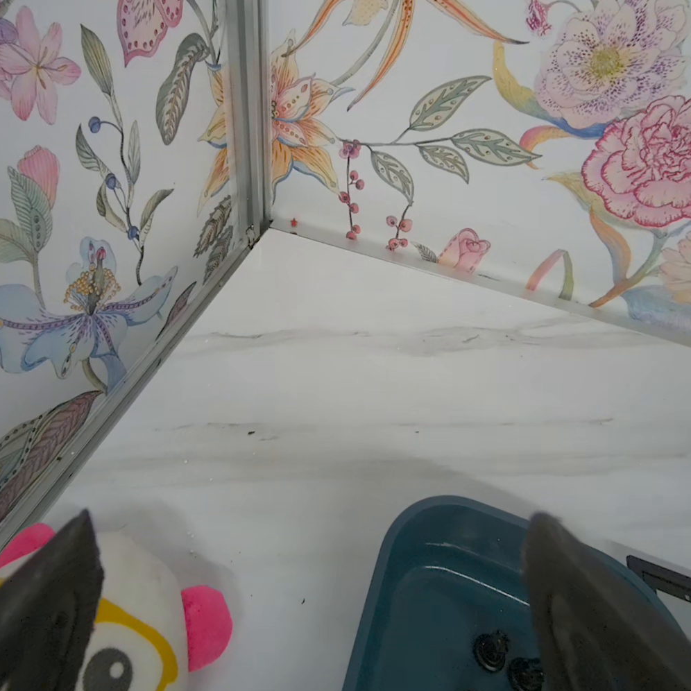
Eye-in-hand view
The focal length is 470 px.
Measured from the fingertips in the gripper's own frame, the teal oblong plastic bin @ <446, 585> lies 9.1 cm right, 22.0 cm down and 12.8 cm forward.
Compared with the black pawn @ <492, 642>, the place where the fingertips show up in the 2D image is higher.
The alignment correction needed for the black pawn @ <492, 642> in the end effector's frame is 10.7 cm right and 21.2 cm down.
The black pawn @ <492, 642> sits 25.4 cm from the gripper's fingertips.
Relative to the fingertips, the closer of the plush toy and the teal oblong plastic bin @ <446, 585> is the plush toy.
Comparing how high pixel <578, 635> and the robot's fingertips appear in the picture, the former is lower.
